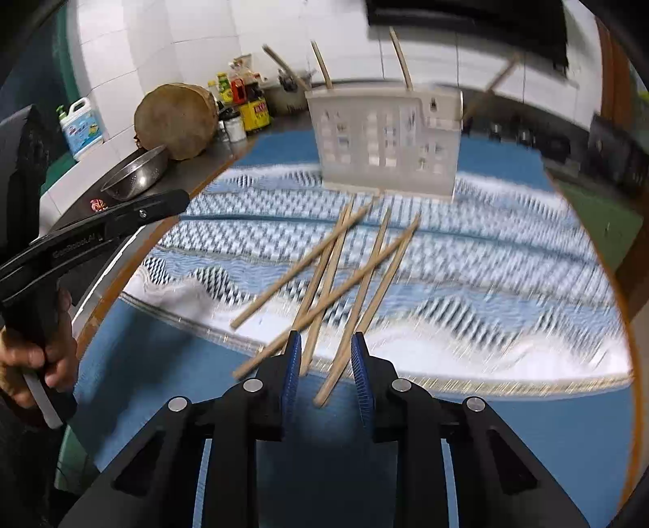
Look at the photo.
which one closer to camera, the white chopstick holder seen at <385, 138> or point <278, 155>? The white chopstick holder seen at <385, 138>.
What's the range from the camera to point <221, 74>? ~659 millimetres.
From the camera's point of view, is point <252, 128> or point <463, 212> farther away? Point <252, 128>.
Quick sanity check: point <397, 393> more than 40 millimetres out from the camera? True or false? True.
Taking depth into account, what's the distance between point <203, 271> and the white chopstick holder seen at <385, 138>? ~271 millimetres.
